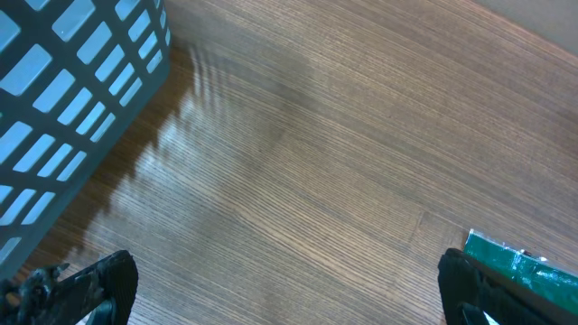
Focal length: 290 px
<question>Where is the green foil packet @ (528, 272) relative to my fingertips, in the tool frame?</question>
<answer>23.8 centimeters to the right, 15.2 centimeters down, 14.1 centimeters forward</answer>
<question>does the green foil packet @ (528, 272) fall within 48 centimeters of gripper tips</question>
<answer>yes</answer>
